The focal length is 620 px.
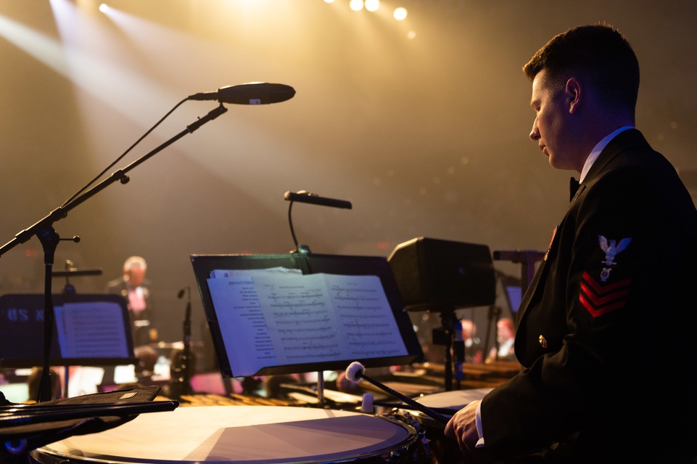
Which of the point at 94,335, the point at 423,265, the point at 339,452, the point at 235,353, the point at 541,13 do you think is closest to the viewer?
the point at 339,452

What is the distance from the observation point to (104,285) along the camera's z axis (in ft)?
42.3

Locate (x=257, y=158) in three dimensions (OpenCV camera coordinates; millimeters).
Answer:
(-1943, -1559, 13143)

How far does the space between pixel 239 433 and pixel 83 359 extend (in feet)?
7.57

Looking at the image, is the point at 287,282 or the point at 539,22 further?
the point at 539,22

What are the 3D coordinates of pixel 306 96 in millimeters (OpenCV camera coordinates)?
(-724, -2338, 10638)

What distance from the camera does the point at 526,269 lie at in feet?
10.5

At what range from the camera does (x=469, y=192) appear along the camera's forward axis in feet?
41.6

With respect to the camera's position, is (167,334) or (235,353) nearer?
(235,353)

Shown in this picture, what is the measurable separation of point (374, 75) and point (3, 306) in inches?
292

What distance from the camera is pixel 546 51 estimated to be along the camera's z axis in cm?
163

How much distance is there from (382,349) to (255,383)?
1.90 m

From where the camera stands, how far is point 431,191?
1327 centimetres

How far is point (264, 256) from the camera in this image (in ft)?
7.41

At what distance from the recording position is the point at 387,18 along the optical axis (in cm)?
918

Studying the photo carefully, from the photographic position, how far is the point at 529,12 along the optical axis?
7.92 meters

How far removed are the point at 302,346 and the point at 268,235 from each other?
1308 centimetres

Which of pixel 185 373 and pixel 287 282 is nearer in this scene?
pixel 287 282

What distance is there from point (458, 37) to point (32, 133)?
764 centimetres

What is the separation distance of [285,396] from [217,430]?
1362 millimetres

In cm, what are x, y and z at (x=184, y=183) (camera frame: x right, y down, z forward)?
(-365, -108, 1377)

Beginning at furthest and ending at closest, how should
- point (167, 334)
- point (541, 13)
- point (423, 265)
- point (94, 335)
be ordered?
point (167, 334) > point (541, 13) > point (94, 335) > point (423, 265)

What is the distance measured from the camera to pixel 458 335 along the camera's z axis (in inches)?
119
